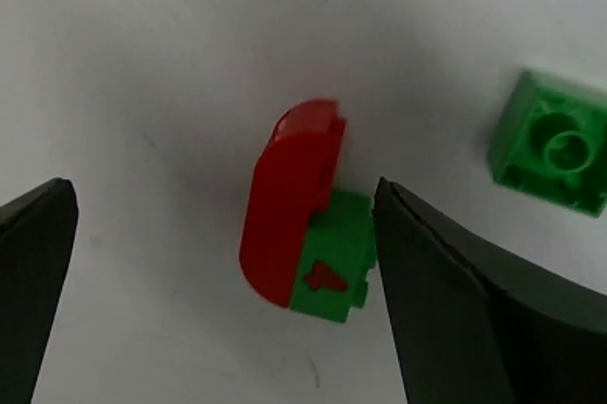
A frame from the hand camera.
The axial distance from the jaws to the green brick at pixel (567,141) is 25 millimeters.
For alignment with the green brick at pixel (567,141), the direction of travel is right.
